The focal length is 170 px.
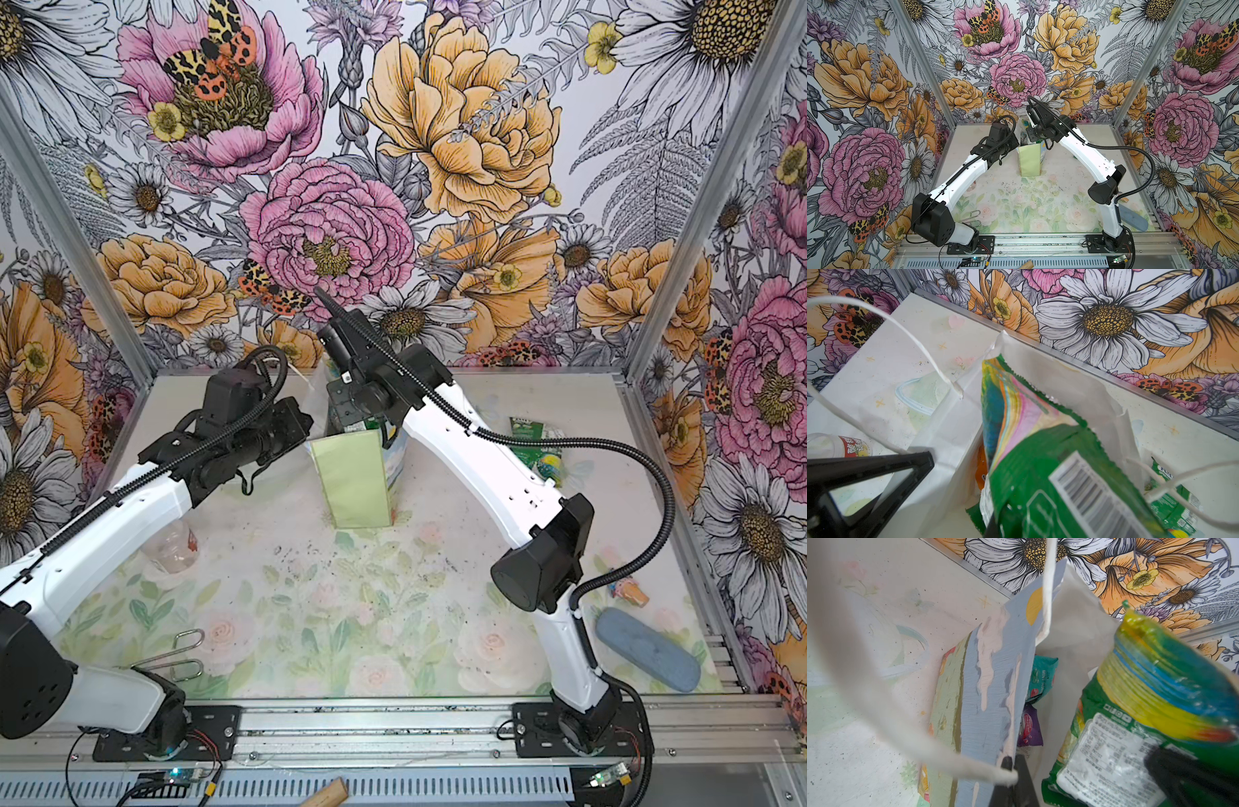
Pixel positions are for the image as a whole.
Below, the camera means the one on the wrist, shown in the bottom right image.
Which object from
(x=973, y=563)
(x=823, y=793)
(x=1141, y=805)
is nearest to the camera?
(x=1141, y=805)

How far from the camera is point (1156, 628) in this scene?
9.2 centimetres

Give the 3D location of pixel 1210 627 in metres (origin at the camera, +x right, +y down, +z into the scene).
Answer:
(0.598, -0.137, 0.587)

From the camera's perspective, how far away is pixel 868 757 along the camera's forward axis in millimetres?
226

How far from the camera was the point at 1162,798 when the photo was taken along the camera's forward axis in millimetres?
117

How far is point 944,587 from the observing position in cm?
34.7

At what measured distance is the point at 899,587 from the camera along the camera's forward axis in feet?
0.95

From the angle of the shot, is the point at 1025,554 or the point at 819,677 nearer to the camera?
the point at 819,677

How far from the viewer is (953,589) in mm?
359

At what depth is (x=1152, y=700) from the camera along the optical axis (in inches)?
3.96

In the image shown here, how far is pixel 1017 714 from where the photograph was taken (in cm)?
10.2

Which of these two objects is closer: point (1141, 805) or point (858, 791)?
point (1141, 805)

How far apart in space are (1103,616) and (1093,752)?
0.12 meters

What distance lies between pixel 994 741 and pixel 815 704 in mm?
253

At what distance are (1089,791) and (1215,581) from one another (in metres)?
0.60

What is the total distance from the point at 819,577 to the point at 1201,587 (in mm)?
774

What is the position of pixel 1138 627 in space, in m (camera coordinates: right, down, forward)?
(0.061, -0.022, 0.095)
